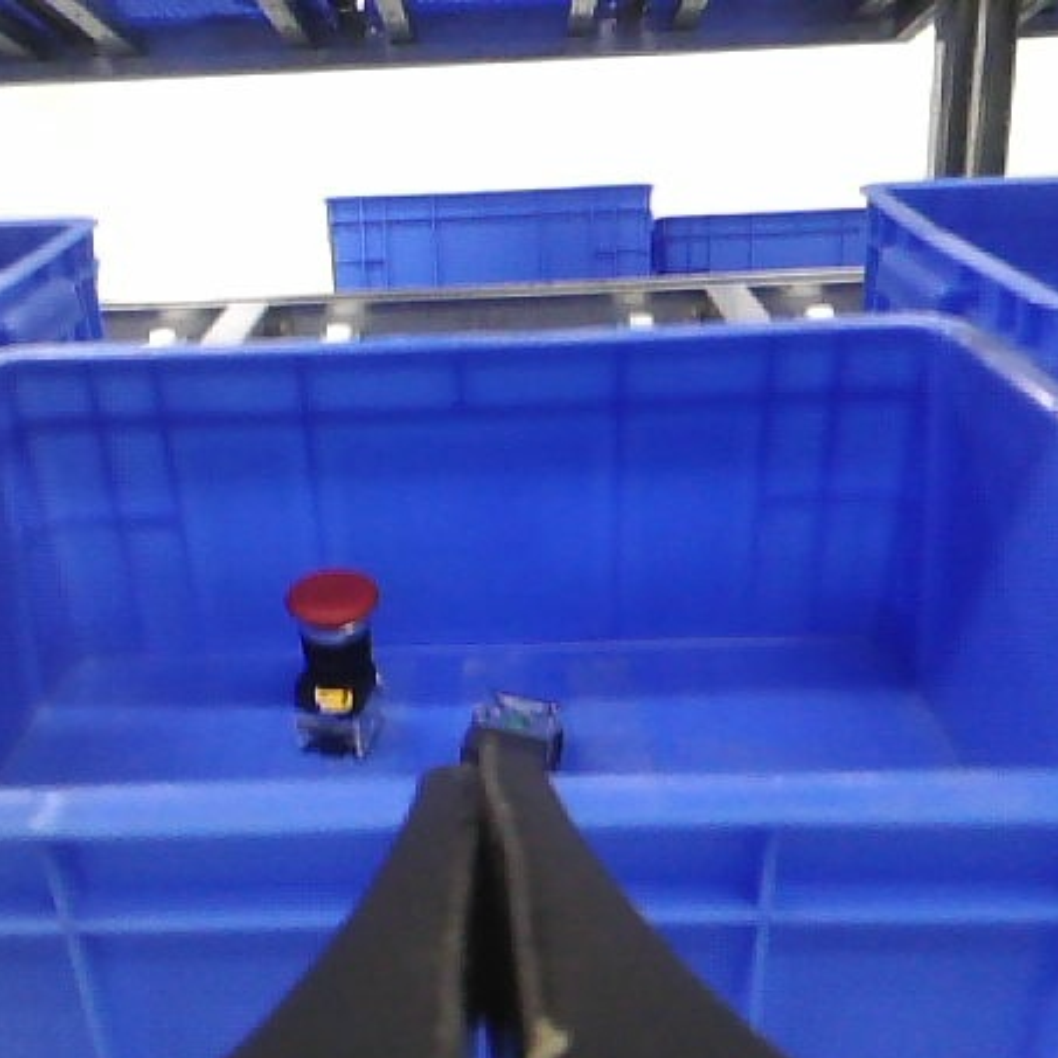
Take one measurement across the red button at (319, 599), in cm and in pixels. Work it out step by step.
Actual size ≈ 3.6 cm
Edges: (286, 599), (377, 599)
Size in pixels = 377 - 286 = 91 px
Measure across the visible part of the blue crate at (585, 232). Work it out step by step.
Actual size ≈ 38.0 cm
Edges: (332, 244), (649, 231)
Size in pixels = sqrt((649 - 332)^2 + (244 - 231)^2) = 317 px
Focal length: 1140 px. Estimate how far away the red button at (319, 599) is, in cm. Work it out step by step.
Depth = focal length * actual size / size in pixels = 1140 * 3.6 / 91 = 45.1 cm
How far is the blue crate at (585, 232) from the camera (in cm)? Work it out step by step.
Depth = focal length * actual size / size in pixels = 1140 * 38.0 / 317 = 136.7 cm
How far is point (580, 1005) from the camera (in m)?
0.073
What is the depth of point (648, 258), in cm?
137.9
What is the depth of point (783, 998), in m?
0.232
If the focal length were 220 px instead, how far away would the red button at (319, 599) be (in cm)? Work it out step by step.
Depth = focal length * actual size / size in pixels = 220 * 3.6 / 91 = 8.7 cm
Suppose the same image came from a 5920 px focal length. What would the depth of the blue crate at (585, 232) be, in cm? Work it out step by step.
Depth = focal length * actual size / size in pixels = 5920 * 38.0 / 317 = 709.7 cm
